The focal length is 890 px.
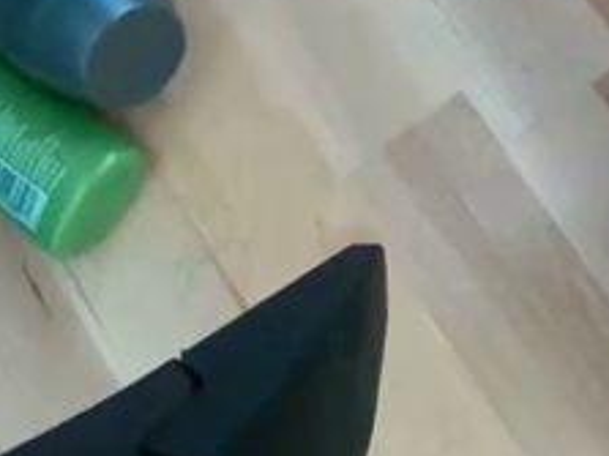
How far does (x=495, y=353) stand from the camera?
0.24m

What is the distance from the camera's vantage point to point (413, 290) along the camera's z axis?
0.25 metres

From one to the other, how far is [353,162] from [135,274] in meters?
0.07

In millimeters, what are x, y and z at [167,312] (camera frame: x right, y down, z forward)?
(-38, 24, 280)

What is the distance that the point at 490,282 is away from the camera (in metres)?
0.24

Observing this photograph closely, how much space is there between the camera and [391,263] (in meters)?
0.25

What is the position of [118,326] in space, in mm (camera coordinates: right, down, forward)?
(-52, 28, 286)

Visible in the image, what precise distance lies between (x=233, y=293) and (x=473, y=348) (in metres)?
0.07

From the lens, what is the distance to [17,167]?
0.27 m

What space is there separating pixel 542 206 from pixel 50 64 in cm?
13.4

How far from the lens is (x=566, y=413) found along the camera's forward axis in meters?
0.24

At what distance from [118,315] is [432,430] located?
0.328 feet

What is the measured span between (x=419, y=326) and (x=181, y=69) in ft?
0.34

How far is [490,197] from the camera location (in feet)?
0.80

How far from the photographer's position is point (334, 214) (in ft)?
0.85

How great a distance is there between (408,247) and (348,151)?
0.03m

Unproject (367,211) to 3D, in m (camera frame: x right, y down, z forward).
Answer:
(0.018, -0.005, 0.257)

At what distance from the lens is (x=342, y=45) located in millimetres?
259
